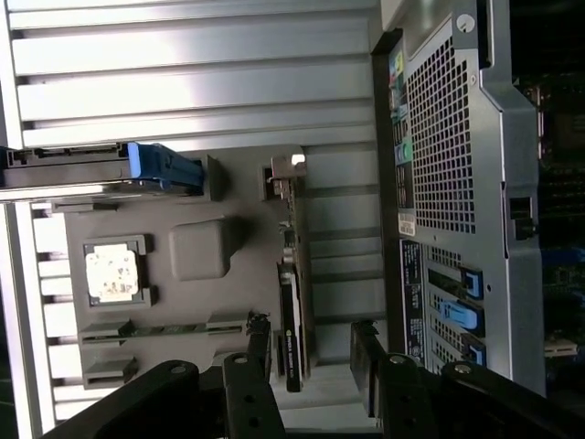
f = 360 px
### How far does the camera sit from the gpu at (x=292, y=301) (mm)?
252

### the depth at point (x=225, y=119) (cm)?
32.4

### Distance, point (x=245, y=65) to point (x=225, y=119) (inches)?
2.0

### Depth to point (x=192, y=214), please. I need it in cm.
32.3

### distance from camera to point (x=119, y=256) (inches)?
12.1

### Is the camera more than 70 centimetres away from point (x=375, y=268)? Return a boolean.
False

